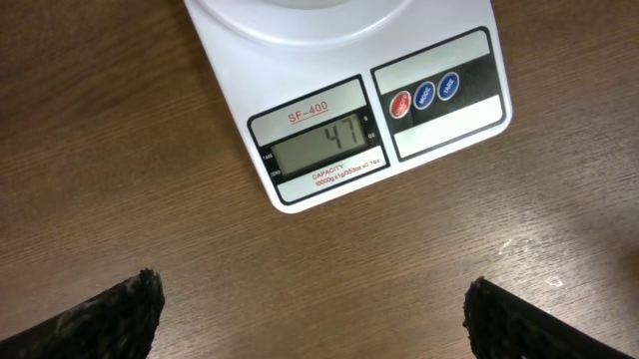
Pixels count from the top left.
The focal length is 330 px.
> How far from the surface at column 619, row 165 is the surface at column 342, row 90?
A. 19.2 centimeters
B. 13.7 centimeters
A.
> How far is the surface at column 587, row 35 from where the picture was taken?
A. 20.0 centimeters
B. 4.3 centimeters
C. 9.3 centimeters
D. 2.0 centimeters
A.
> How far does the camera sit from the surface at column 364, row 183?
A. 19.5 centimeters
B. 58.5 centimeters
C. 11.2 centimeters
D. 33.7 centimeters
A.
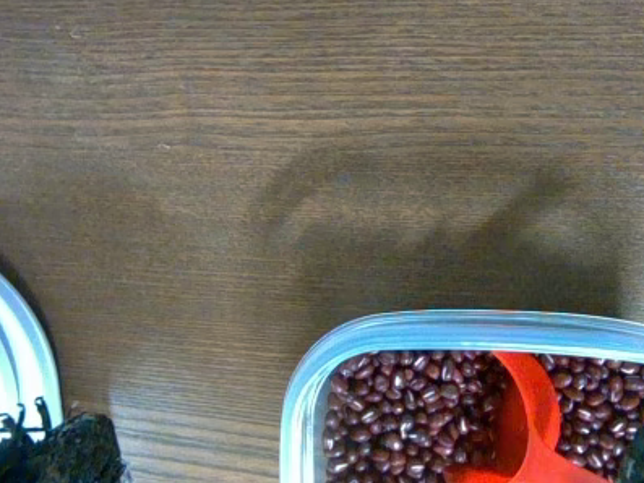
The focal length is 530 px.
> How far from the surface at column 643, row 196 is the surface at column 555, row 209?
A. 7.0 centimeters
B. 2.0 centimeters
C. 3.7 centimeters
C.
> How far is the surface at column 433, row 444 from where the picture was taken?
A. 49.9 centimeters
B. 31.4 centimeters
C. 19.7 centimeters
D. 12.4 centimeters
C.
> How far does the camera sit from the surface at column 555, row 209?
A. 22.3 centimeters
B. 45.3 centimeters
A.
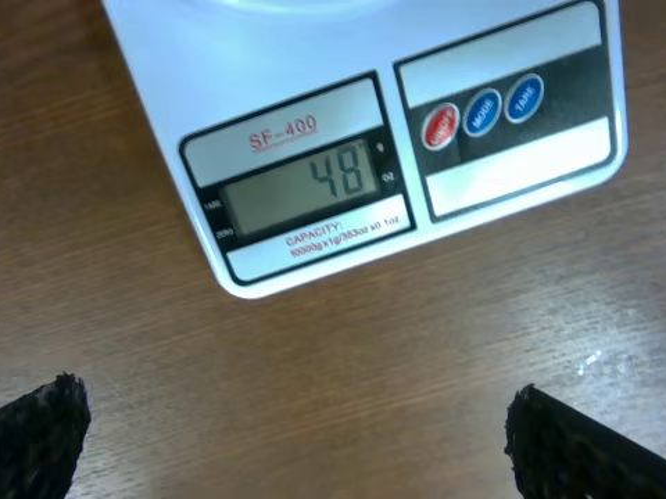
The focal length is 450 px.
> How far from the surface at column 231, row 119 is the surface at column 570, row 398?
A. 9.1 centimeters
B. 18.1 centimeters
B.
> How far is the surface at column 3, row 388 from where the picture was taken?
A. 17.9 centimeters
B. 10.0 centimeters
A.
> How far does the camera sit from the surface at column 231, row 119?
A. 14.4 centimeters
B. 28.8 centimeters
A.
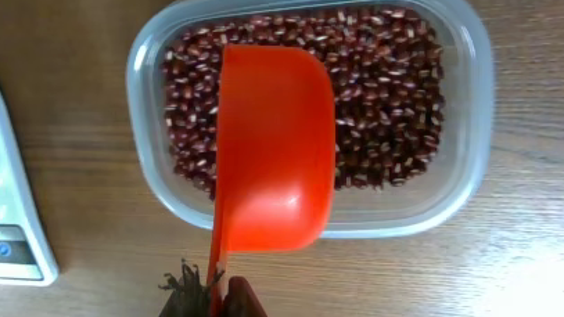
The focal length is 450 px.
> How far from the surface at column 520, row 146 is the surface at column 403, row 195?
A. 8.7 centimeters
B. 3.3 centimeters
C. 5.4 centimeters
A.
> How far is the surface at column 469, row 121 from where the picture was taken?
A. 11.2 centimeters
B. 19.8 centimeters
B.
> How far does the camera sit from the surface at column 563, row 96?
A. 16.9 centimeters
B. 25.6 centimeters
B.
